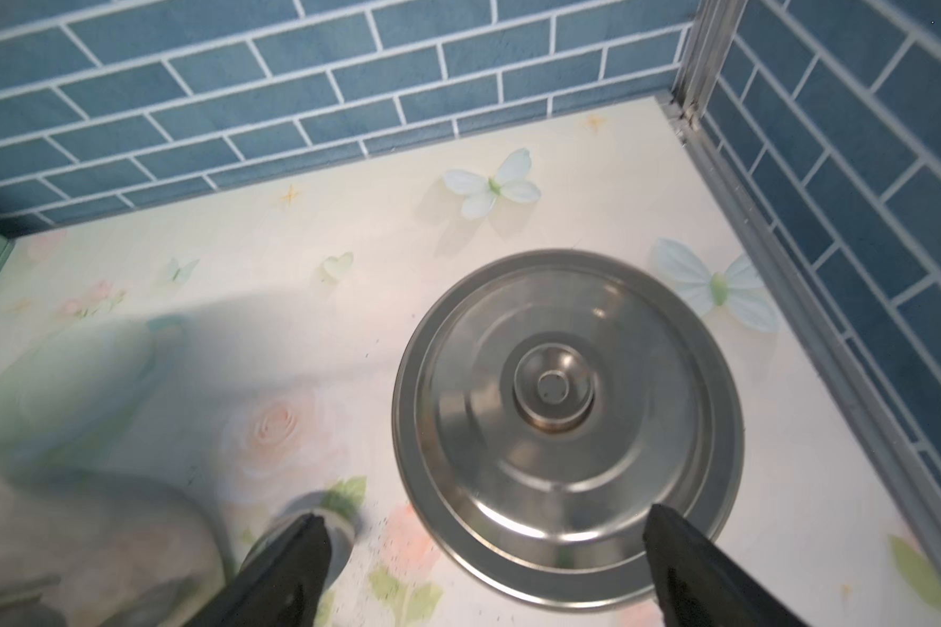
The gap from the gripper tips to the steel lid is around 188 millimetres.
